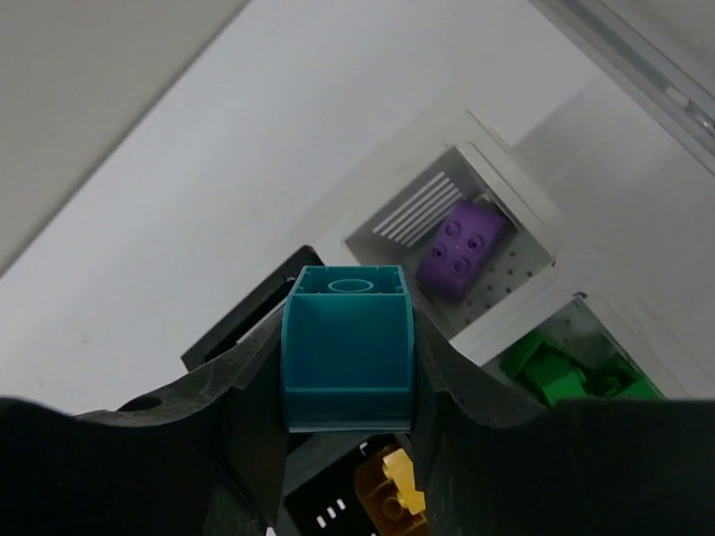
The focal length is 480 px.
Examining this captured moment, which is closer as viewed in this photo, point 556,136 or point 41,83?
point 556,136

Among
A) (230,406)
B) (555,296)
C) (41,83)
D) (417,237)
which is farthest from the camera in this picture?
(41,83)

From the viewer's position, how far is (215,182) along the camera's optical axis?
0.46m

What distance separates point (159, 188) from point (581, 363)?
41.5 centimetres

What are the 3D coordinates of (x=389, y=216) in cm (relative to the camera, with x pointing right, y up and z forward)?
(1.8, 2.8, 25.8)

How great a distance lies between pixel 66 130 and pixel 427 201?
39.0 centimetres

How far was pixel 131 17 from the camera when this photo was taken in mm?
411

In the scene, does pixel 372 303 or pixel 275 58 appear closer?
pixel 372 303

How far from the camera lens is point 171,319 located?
1.516ft

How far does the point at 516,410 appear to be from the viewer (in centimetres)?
7.3

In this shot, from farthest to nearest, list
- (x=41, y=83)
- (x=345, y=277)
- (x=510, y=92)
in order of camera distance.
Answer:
(x=41, y=83) > (x=510, y=92) > (x=345, y=277)

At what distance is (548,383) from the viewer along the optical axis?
9.77 inches

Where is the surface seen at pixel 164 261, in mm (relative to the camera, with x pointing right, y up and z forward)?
(-190, 7, 473)

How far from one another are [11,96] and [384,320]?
0.45 metres

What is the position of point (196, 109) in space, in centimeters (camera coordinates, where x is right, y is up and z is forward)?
(-16.0, 15.8, 47.4)

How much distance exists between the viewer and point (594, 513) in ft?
0.10

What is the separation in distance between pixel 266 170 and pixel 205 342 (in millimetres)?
200

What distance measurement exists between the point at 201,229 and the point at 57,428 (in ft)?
1.44

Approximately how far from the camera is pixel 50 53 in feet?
1.31

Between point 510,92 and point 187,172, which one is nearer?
point 510,92

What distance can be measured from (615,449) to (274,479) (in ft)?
0.30

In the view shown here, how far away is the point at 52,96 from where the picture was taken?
0.43 meters

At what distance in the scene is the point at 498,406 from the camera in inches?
2.96
